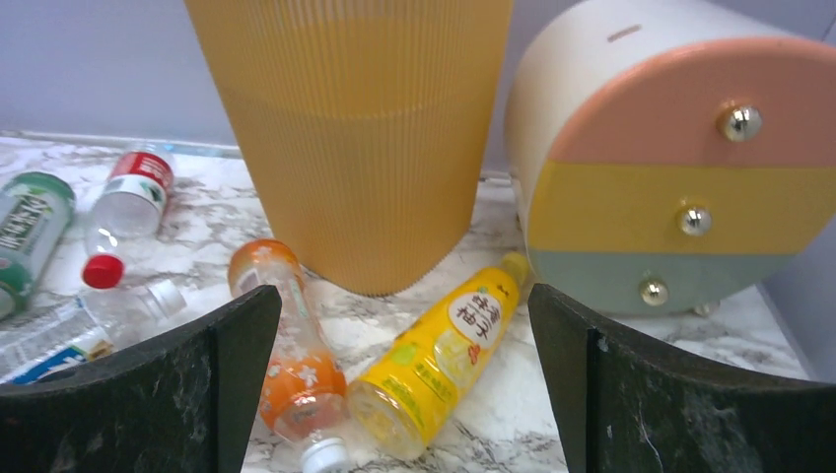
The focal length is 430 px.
Between the orange bottle near <303, 413> and the red cap near <103, 271>, which would max() with key set to pixel x return, the orange bottle near <303, 413> or the red cap near <103, 271>?
The orange bottle.
After swapping the positions of the orange bottle near <303, 413> and the red cap near <103, 271> in an editor, which side of the red cap near <103, 271> is the orange bottle near <303, 413> on, right or left?
Left.
